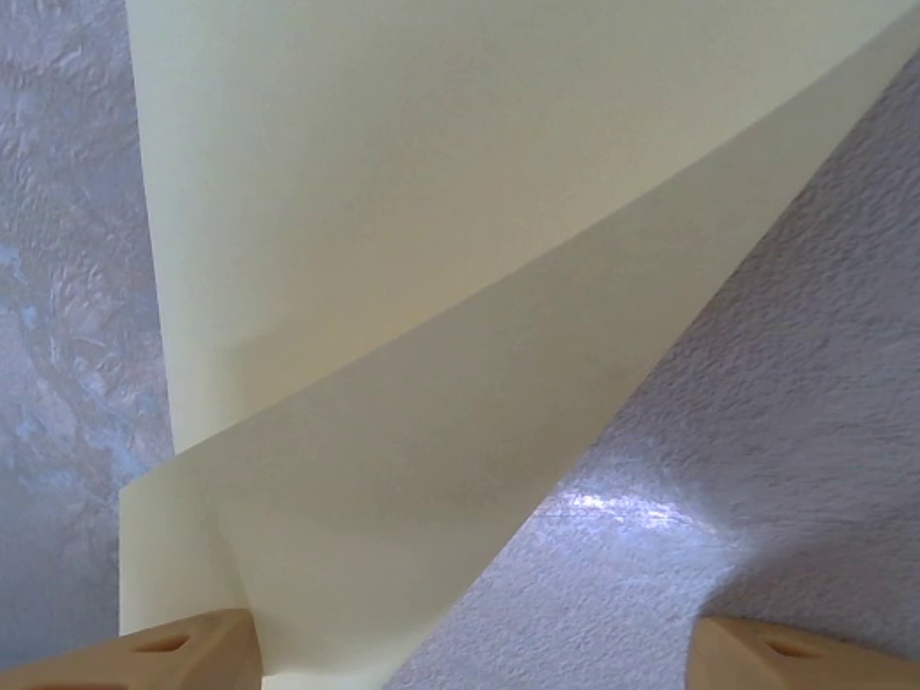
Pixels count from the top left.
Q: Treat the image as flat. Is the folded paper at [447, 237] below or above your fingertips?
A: The folded paper at [447, 237] appears above the fingertips in the image.
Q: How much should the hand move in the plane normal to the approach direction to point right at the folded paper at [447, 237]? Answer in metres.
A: It's 0.004m left and 0.052m up in the gripper's frame.
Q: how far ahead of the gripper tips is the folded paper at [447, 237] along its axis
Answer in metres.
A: 0.010m or so.
